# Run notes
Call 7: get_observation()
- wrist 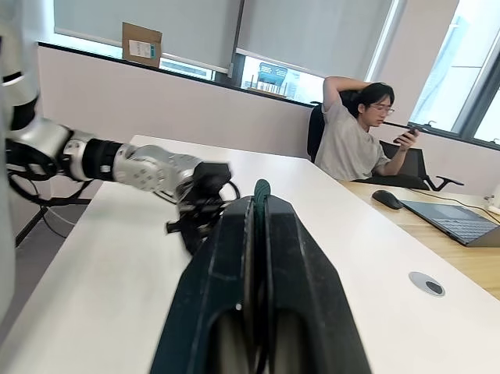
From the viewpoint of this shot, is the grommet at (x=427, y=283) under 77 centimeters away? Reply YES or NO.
YES.

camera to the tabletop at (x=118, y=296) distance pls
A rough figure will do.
About 29 centimeters.

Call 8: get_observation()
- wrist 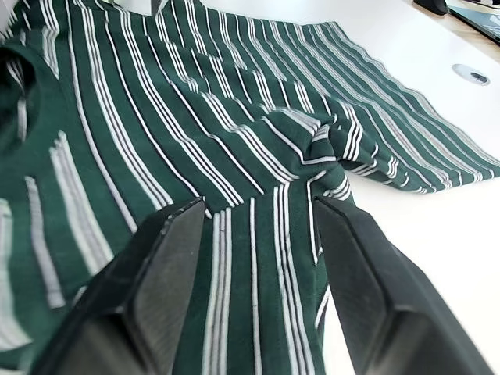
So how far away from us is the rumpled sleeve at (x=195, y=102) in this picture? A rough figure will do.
About 20 centimeters.

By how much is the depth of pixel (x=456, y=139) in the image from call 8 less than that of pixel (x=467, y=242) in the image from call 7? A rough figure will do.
38 centimeters.

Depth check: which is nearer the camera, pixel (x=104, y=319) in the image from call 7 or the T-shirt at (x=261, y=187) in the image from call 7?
The T-shirt at (x=261, y=187) in the image from call 7.

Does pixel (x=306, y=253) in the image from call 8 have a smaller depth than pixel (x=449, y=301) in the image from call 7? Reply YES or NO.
YES.

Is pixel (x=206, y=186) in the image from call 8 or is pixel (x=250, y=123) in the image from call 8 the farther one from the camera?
Pixel (x=250, y=123) in the image from call 8.

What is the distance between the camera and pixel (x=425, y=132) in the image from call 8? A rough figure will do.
About 24 centimeters.

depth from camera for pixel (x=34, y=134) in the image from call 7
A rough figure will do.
About 30 centimeters.

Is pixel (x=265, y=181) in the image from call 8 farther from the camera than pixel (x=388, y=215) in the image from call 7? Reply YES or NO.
NO.

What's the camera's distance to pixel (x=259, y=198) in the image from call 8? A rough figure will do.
About 15 centimeters.

